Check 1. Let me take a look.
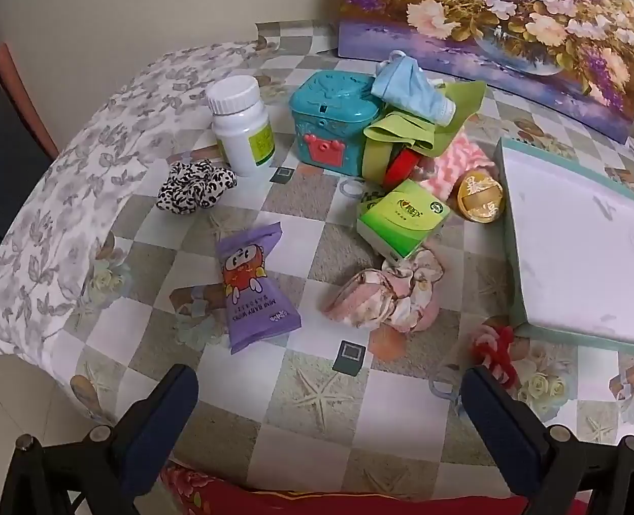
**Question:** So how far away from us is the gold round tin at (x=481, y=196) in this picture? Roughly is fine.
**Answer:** Looks like 10in.

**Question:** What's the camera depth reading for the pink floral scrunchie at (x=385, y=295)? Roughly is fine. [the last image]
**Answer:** I'd estimate 9in.

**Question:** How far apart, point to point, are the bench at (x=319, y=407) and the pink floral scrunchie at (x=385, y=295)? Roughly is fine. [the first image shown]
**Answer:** Around 4in.

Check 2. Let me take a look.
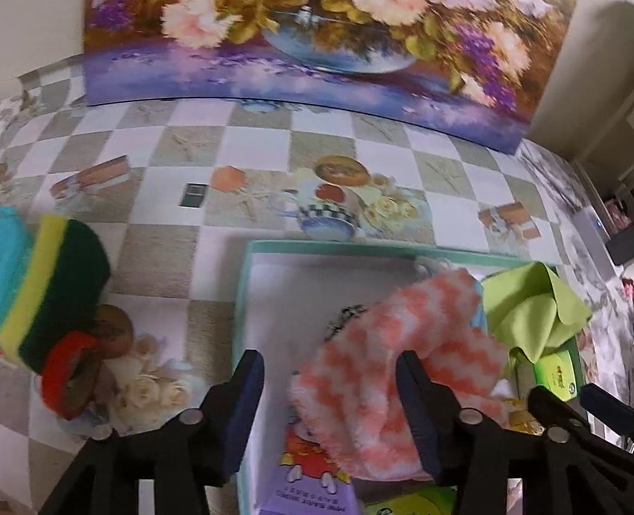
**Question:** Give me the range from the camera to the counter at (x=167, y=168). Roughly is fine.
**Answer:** Somewhere near 10in.

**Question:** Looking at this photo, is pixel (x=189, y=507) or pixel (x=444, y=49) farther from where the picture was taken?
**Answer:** Pixel (x=444, y=49), it's more distant.

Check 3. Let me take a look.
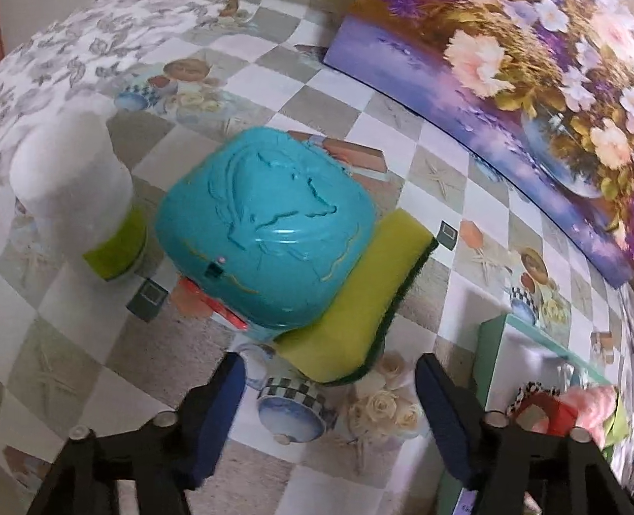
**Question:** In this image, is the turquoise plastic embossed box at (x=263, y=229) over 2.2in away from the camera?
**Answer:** yes

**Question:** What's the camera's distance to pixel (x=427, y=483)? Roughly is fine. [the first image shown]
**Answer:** Approximately 7in.

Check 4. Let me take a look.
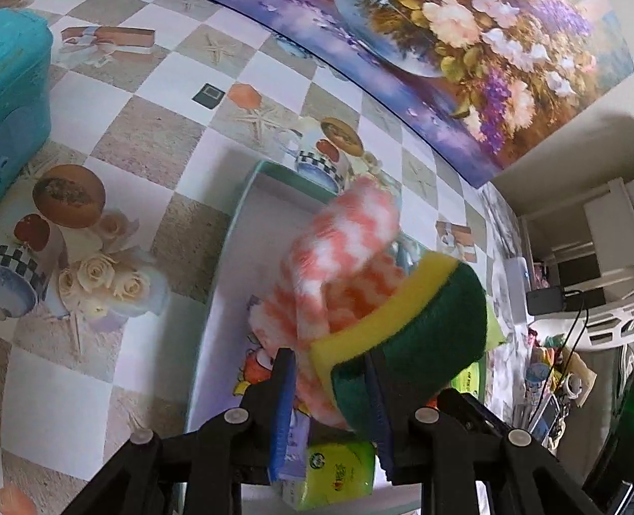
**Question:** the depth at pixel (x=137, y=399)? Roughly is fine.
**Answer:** Its depth is about 5in.

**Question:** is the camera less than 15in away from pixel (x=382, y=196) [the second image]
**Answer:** yes

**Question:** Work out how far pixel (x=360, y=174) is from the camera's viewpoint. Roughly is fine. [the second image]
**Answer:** About 11in from the camera.

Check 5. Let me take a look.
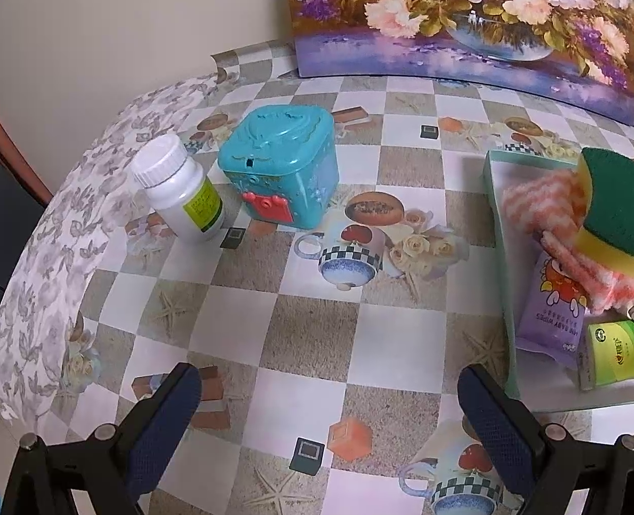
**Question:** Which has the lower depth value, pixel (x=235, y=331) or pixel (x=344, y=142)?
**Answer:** Closer: pixel (x=235, y=331)

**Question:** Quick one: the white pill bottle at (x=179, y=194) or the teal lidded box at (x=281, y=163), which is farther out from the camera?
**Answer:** The white pill bottle is further away.

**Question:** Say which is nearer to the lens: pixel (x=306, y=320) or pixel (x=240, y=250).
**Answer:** Looks like pixel (x=306, y=320).

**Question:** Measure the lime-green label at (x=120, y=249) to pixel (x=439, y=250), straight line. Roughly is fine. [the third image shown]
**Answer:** Around 9in, point to point.

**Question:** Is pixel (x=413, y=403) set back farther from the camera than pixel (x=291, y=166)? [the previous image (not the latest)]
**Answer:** no

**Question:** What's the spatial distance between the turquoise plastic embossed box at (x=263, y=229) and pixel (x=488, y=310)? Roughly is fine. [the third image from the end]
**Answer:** I get 9in.

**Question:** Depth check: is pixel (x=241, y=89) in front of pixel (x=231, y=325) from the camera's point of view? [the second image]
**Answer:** no

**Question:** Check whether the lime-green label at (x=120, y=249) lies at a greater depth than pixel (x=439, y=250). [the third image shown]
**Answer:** no

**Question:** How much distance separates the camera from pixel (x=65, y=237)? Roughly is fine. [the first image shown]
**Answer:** 12in.

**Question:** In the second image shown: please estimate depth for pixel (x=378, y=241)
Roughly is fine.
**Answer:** Looks like 10in.

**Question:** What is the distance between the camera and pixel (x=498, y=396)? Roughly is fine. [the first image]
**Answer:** About 3in.

